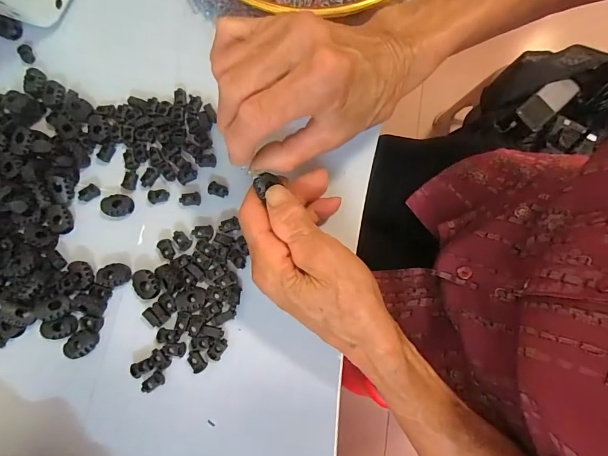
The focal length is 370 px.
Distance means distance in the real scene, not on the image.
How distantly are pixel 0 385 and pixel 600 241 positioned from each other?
0.400m

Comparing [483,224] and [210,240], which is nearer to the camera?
[210,240]

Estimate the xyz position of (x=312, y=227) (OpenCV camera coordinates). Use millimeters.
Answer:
(5, -1, 213)

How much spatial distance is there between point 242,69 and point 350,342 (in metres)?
0.159

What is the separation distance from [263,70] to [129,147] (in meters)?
0.152

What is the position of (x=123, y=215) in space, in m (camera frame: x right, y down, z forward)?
(-0.137, -0.010, 0.279)

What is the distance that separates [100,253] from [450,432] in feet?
0.895

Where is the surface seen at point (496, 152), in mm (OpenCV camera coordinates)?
(220, -87, 420)

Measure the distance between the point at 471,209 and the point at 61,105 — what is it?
0.381 meters

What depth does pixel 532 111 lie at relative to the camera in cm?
67.6

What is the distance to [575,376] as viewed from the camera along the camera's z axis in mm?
205

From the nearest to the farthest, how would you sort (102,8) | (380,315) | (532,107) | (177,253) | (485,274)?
(380,315), (177,253), (485,274), (102,8), (532,107)

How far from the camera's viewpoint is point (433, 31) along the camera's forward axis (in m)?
0.223

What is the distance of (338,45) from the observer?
186mm

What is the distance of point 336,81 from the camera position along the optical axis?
0.183 m

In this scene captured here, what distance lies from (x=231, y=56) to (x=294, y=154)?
64 mm

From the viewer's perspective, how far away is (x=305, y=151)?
0.226 metres

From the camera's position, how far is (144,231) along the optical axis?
0.279 m

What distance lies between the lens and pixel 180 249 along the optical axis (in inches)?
10.73

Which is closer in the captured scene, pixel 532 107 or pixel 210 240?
pixel 210 240

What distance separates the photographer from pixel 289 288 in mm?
209

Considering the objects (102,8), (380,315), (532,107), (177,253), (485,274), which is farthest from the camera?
(532,107)

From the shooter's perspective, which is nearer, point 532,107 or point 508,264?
point 508,264
